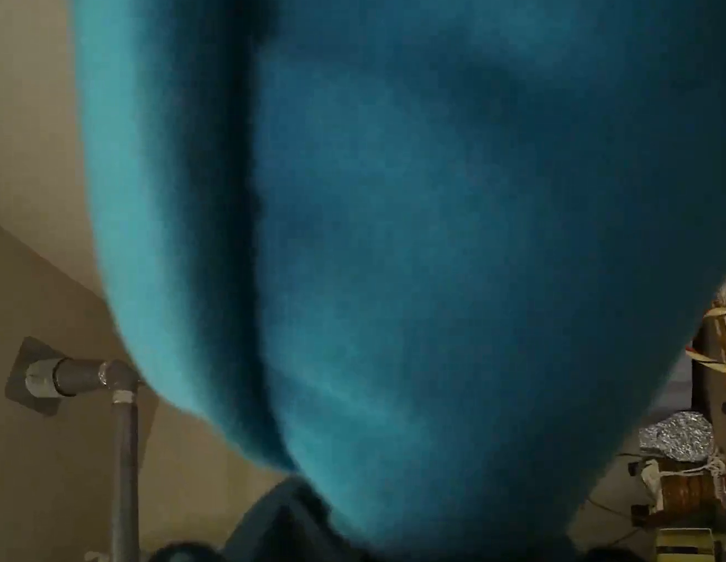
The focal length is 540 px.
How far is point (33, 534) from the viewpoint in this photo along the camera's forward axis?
6.943 feet

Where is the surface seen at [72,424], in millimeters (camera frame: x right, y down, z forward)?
(-1352, 651, 2416)

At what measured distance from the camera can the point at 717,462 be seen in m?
1.297

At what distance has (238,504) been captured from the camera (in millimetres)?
2377

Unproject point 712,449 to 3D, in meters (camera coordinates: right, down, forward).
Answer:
(0.992, 0.474, 1.382)

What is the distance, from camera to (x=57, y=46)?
4.748ft

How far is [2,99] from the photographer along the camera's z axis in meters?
1.626

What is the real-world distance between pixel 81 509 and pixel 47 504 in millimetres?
186

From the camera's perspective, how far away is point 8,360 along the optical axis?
2177 mm

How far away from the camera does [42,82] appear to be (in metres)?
1.562

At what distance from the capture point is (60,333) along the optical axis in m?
2.441

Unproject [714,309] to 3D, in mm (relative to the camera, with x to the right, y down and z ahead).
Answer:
(927, 68, 1317)

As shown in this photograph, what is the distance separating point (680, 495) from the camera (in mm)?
1355
